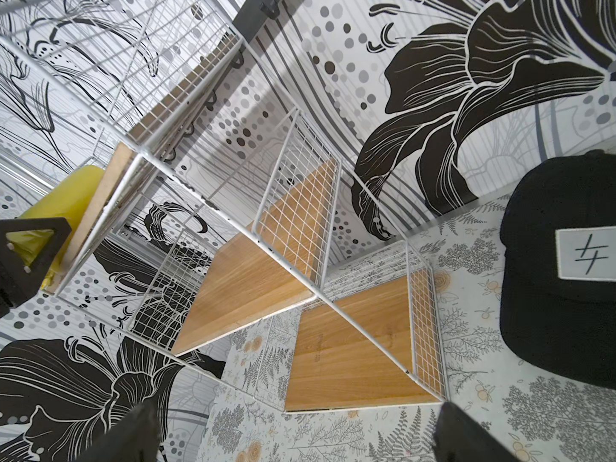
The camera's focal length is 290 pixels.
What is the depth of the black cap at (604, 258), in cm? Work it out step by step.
True size ≈ 20.7 cm
Edges: (604, 153), (604, 386)
Size in the image = 386 − 153 = 233 px
Distance from the camera = focal length × true size / size in the image = 290 × 20.7 / 233 = 25.8 cm
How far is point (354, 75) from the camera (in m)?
0.408
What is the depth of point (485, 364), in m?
0.342
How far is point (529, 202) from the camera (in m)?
0.316
